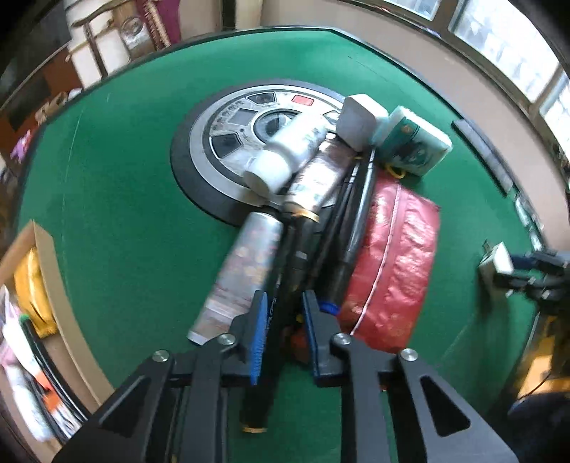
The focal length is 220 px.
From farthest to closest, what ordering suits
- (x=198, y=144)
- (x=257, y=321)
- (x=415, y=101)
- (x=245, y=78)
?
(x=415, y=101)
(x=245, y=78)
(x=198, y=144)
(x=257, y=321)

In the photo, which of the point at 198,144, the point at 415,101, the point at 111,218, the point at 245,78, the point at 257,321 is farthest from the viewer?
the point at 415,101

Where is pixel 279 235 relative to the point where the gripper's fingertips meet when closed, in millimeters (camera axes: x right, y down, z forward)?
(-3, -38, 8)

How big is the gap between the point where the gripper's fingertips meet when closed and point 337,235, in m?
0.05

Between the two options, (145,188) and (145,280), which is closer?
(145,280)

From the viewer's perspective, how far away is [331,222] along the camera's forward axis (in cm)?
14.3

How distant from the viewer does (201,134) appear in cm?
19.0

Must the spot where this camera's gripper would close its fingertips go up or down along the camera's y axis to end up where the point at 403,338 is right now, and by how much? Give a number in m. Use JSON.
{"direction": "down", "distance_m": 0.029}

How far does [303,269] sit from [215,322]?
0.07 meters

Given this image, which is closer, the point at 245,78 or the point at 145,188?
the point at 145,188

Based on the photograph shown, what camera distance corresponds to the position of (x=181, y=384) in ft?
0.20

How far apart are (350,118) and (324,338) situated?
0.609 feet

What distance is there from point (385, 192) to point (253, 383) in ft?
0.51

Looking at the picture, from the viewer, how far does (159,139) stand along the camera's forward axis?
0.613 feet

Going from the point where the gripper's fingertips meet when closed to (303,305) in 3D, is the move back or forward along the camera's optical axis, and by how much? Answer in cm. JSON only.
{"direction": "back", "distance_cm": 2.3}

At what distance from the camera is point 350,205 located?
14.3 centimetres

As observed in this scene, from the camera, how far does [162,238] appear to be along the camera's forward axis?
0.15 metres

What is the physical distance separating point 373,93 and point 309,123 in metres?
0.20

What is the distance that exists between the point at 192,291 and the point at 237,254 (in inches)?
1.69

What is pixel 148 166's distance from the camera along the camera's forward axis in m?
0.17

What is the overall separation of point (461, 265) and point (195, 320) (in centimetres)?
24.2

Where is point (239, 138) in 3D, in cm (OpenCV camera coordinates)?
(-4.4, -9.6, 19.0)

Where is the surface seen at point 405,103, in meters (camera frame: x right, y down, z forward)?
(0.197, -0.224, 0.268)

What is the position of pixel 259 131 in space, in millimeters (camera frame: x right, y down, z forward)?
(-25, -107, 196)

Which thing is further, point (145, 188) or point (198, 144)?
point (198, 144)

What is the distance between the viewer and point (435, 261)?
164 millimetres

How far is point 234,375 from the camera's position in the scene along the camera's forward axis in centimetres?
6.4
